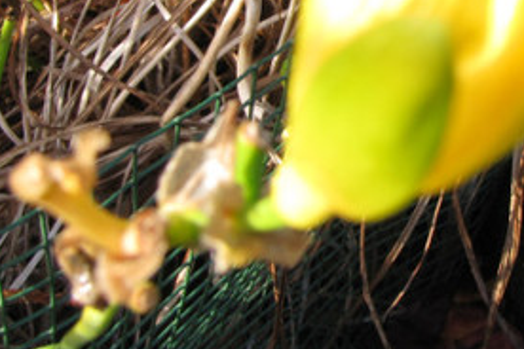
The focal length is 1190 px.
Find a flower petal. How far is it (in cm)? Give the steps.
Position in the image: (367, 124)
Endpoints: (299, 226), (435, 21)
Size in the image = sqrt((435 - 299)^2 + (226 - 21)^2) = 246 px
True size ≈ 2.3 cm
Depth = focal length * true size / size in the image = 1190 * 2.3 / 246 = 11.1 cm
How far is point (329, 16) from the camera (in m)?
0.115
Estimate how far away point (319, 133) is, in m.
0.113
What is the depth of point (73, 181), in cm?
12.1
